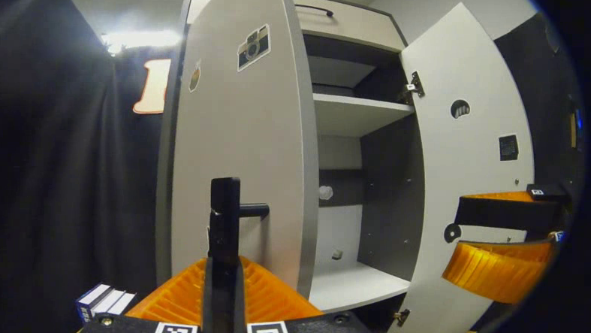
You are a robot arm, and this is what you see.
**Point (x=200, y=218): more than 10 centimetres from the lens or not? Reply YES or NO.**
YES

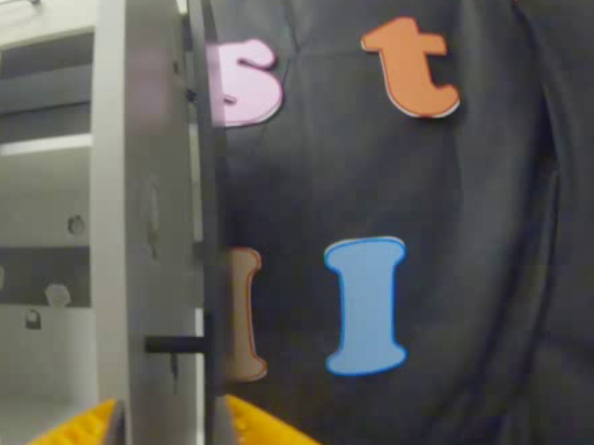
**Point (x=472, y=237): more than 50 centimetres from the lens or not? Reply YES or NO.**
YES

